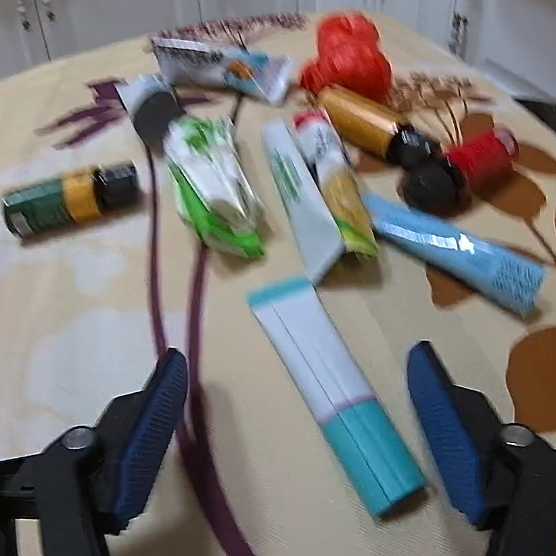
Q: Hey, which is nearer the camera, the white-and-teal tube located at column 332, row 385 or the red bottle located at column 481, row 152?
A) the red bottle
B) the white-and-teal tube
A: B)
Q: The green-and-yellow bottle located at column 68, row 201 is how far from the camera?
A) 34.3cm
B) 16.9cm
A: B)
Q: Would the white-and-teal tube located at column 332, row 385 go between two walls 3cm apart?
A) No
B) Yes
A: B)
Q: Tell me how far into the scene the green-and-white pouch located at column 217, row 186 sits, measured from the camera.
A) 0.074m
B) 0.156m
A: B)
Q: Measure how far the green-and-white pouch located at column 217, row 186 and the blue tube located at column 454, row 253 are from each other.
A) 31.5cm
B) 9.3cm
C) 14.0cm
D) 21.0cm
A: B)
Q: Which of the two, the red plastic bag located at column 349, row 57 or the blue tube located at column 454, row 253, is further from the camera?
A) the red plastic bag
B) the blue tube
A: A)
